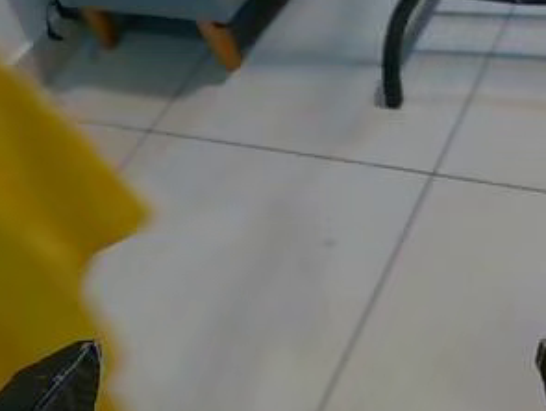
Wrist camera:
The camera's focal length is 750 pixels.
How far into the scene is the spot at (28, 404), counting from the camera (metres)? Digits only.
0.087
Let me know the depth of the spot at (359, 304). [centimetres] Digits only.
104.3
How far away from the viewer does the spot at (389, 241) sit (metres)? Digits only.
1.106
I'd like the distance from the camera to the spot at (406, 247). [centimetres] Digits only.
109.2
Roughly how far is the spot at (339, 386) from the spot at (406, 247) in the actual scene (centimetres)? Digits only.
23.9
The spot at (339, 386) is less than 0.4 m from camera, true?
no
